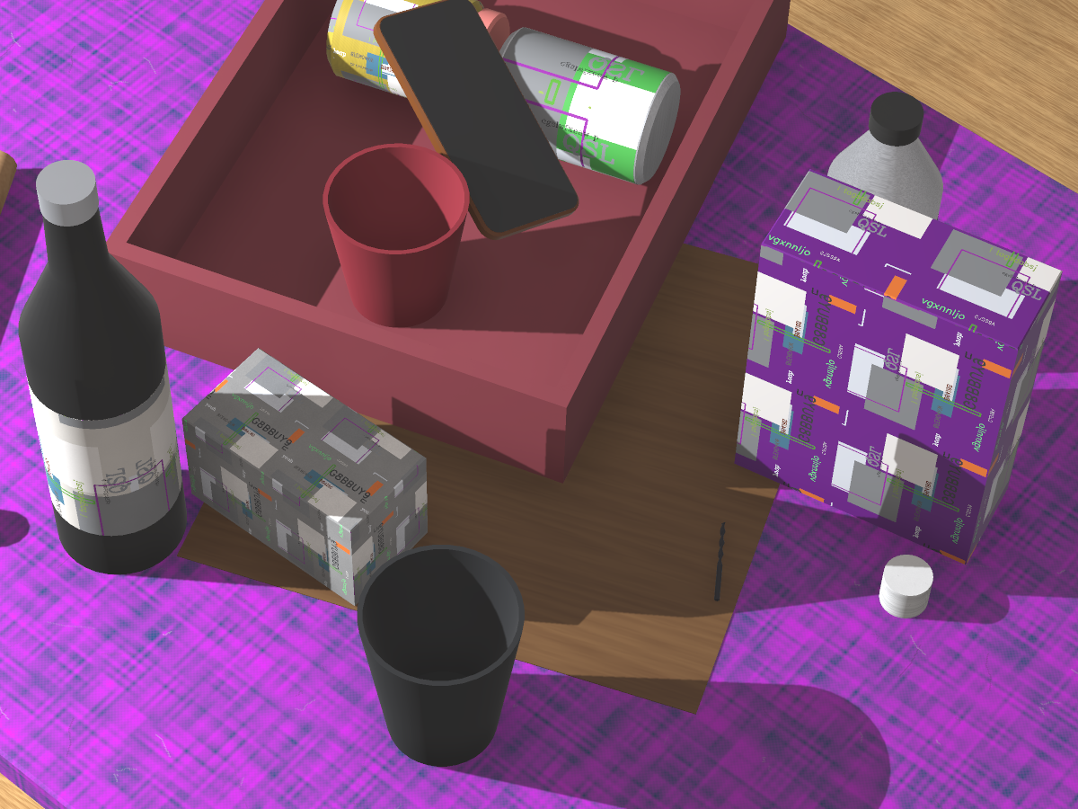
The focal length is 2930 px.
Going straight from the phone @ (476, 116) to the box @ (891, 363) covers 0.35 m.
The distance from the bottle @ (100, 389) to the spot at pixel (830, 227) is 0.40 m.
Taking depth into account, the spot at pixel (510, 591) and the spot at pixel (183, 227) are 0.40 m apart.
The estimated distance from the spot at pixel (536, 208) to the spot at pixel (990, 129) is 1.28 m.
The estimated distance from the spot at pixel (990, 721) to the spot at pixel (462, 162) is 0.47 m.
The spot at pixel (183, 227) has a depth from the camera of 1.84 m.
The phone @ (476, 116) has a depth from the camera of 1.81 m.
